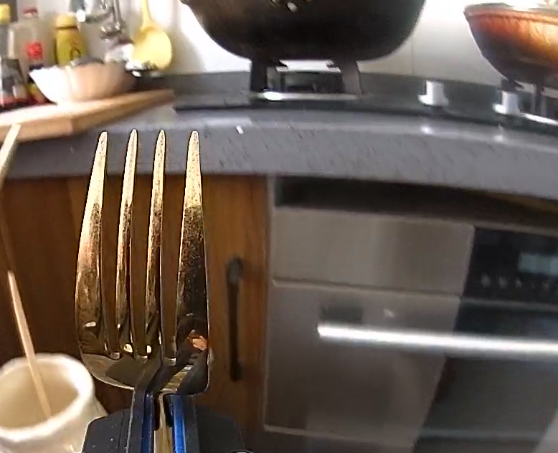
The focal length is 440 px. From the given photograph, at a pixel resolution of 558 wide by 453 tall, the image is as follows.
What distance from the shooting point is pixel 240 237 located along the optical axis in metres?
0.438

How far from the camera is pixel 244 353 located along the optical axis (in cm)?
48.1

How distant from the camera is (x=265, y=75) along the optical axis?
2.038 feet

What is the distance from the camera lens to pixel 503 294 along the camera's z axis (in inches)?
16.59

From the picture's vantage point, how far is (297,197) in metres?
0.432

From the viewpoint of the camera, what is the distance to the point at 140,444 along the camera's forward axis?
7.8 centimetres

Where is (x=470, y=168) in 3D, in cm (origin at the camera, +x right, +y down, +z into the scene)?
(16.9, -5.2, 35.7)

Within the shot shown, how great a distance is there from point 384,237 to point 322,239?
0.061 m

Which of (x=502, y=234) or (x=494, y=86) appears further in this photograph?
(x=494, y=86)

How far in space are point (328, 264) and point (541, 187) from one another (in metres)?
0.225

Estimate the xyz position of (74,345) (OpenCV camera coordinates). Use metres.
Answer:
(-0.266, 0.156, 0.521)

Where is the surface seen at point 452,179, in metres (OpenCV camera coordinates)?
(0.152, -0.042, 0.362)

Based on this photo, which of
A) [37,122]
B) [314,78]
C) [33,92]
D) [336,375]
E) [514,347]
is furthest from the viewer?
[33,92]

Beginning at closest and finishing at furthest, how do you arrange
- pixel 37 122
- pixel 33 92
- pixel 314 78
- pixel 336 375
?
pixel 37 122 < pixel 336 375 < pixel 314 78 < pixel 33 92

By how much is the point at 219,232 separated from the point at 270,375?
0.182m

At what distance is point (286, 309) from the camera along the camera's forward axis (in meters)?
0.458

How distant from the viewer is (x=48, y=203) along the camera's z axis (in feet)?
1.472

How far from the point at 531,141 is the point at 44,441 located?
1.488ft

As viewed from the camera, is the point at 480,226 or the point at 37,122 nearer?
the point at 37,122

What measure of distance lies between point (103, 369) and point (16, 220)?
451mm

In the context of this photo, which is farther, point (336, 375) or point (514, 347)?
point (336, 375)

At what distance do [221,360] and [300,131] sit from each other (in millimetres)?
276

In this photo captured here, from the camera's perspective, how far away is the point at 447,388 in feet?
1.537
